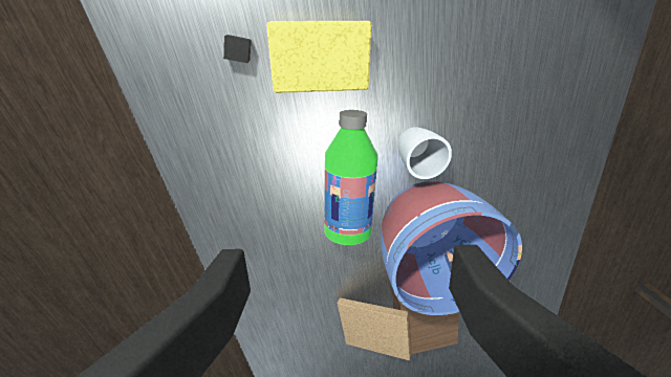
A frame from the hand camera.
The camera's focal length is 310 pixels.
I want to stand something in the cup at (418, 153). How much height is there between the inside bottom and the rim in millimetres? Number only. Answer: 46
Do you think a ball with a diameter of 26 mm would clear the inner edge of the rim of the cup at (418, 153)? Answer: yes
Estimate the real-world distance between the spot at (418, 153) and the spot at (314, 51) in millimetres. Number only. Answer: 182
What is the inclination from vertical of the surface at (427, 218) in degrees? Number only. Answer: 1
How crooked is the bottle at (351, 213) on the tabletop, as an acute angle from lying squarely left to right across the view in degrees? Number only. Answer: 89
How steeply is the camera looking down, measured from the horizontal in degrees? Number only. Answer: 60
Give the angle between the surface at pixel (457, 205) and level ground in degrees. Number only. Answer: 89
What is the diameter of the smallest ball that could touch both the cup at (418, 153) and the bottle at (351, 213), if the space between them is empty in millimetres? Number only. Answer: 29
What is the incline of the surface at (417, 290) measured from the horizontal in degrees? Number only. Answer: 87
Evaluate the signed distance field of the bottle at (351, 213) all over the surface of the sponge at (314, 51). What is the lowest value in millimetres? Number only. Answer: 24
